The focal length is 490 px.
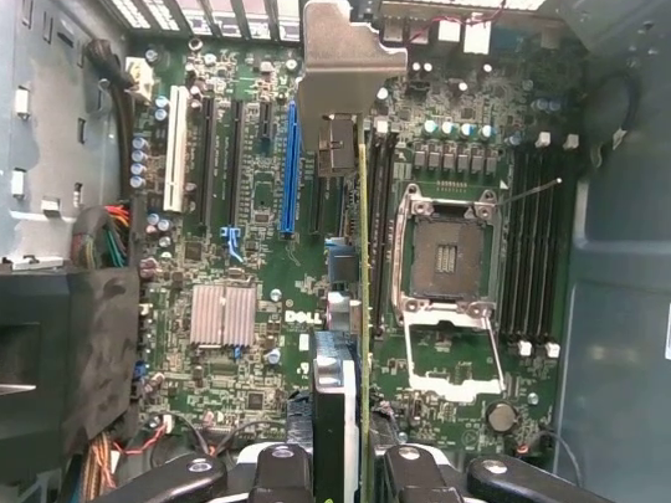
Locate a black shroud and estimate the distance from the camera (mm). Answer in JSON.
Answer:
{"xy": [15, 358], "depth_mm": 215}

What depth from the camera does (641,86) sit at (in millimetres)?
305

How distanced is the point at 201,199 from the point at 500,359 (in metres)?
0.246

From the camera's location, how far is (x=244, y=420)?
0.353 metres

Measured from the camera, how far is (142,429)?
1.140 feet

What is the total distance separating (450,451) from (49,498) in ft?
0.883

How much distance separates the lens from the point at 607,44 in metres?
0.303

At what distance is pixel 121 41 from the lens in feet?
1.088

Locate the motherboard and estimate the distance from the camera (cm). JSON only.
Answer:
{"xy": [241, 210], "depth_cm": 35.1}

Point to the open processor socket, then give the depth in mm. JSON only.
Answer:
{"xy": [452, 261], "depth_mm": 359}

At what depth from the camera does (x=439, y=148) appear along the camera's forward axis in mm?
358

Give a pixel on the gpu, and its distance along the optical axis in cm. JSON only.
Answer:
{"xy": [337, 434], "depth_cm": 12.1}

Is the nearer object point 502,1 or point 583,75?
point 502,1

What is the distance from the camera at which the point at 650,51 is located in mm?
296

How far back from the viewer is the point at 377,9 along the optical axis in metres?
0.327

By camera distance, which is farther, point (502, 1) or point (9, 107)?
point (502, 1)

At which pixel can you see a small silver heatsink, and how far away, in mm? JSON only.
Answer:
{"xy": [224, 313], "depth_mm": 346}

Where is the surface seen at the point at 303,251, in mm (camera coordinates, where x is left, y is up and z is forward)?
(23, 0, 354)

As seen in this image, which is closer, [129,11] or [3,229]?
[3,229]

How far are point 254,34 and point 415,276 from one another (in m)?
0.204

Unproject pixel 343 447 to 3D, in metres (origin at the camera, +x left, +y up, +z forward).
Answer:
(-0.002, -0.049, 0.121)

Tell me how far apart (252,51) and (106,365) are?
23.4cm
